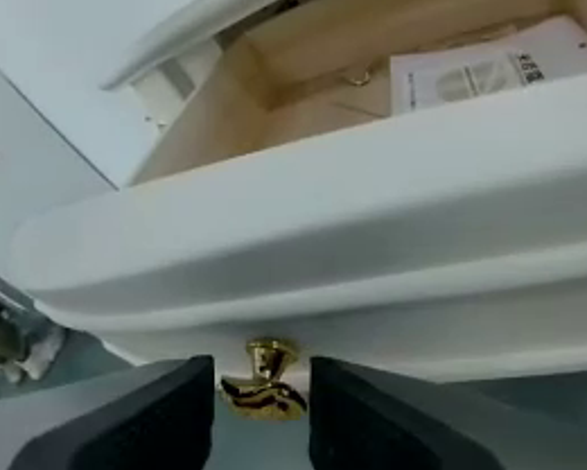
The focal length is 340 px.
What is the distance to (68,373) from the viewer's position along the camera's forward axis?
1.16 m

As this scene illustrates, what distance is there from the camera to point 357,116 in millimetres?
265

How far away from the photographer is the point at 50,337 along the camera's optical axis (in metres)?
1.26

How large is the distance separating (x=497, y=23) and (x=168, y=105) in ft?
1.13

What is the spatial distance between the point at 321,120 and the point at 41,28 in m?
1.02

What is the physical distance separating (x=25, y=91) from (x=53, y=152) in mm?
261

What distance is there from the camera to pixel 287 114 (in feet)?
1.04

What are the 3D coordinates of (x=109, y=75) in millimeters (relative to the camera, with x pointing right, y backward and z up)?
(-198, -307, 168)

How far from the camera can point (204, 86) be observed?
0.27 metres

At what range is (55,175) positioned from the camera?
3.708 ft

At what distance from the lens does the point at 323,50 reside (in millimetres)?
299

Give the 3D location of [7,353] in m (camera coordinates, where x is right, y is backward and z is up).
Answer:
(-1.167, -1.129, -0.540)

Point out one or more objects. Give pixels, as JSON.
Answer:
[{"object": "gold knob", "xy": [260, 376]}]

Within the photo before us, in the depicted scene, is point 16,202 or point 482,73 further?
point 16,202

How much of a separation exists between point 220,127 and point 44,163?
122.3cm

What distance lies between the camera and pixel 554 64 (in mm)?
188

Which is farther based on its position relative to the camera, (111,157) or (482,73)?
(111,157)

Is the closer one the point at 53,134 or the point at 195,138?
the point at 195,138
